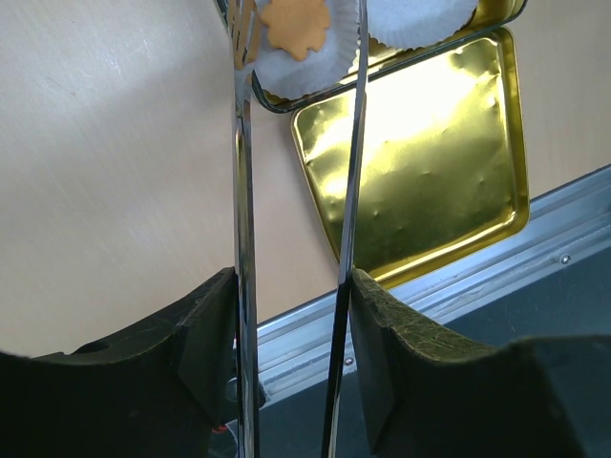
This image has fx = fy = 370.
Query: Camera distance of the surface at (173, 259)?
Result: Looks like 0.288 m.
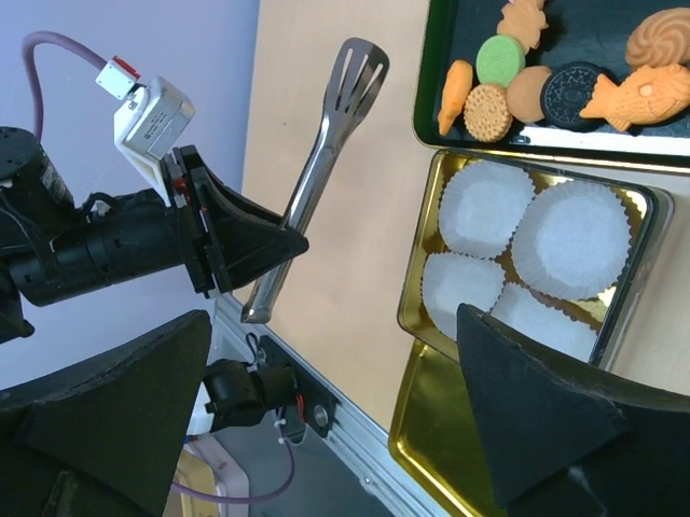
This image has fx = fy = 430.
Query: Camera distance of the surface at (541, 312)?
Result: Looks like 0.329 m.
